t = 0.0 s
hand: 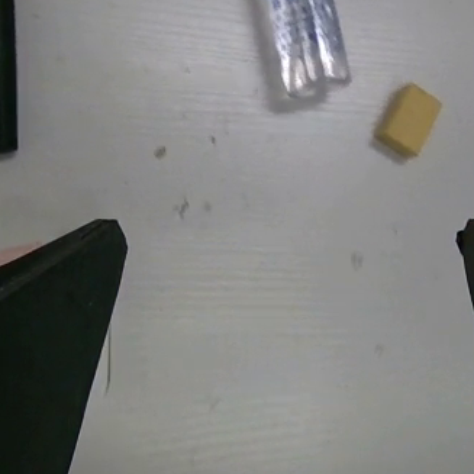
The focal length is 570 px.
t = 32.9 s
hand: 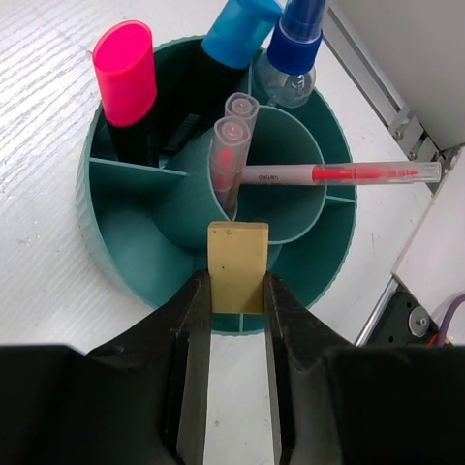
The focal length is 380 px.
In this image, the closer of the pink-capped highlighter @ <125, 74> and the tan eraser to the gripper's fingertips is the tan eraser.
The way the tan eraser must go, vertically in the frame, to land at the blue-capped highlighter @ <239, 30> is up.
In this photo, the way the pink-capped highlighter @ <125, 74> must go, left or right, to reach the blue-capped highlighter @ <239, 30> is right.
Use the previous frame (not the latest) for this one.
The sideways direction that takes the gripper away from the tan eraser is left.
